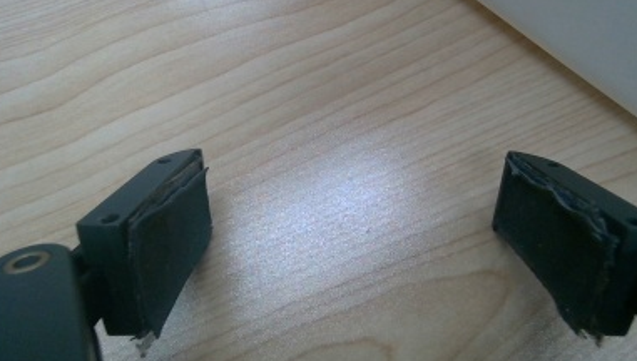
Q1. Looking at this photo, what's the depth of point (45,229), in inches?
A1. 4.9in

Q2. how far is it point (45,229) to point (604,76)
I need it in inches.
A2. 8.3in

Q3. Estimate depth: point (351,84). I need it in inches.
A3. 5.8in

Q4. Tell me how far into the scene point (413,340) sits, measured from the camera. I need it in inches.
A4. 4.3in

Q5. Depth of point (632,273) from the viewer, in inches?
A5. 2.6in

